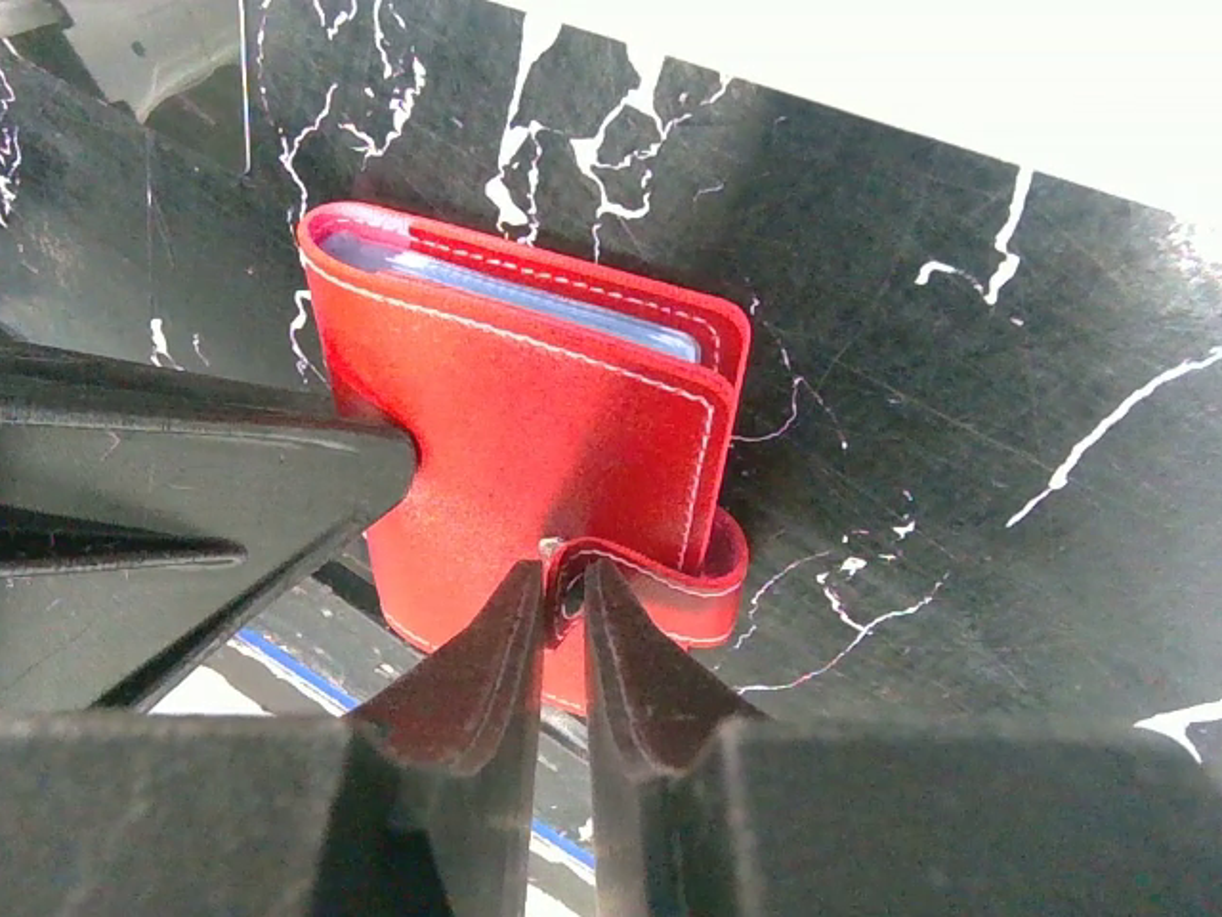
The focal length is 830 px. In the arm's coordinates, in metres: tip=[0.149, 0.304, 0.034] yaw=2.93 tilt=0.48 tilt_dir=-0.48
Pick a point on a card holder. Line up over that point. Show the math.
Card holder: at (568, 421)
Spot straight below the gripper: (562, 573)
Error right in the picture ≈ -0.002 m
Error up in the picture ≈ 0.030 m
Picture right, in the arm's axes = (cos(yaw), sin(yaw)) = (cos(2.93), sin(2.93)) = (-0.978, 0.210)
Picture up, in the arm's axes = (-sin(yaw), cos(yaw)) = (-0.210, -0.978)
Move = error right · picture right + error up · picture up = -0.002 · (-0.978, 0.210) + 0.030 · (-0.210, -0.978) = (-0.004, -0.030) m
New position = tip + move = (0.149, 0.304) + (-0.004, -0.030) = (0.145, 0.274) m
Length of the move = √((-0.004)² + (-0.030)²) = 0.030 m
Lined up to begin with (within 0.02 m)? 0.030 ≥ 0.02, so no
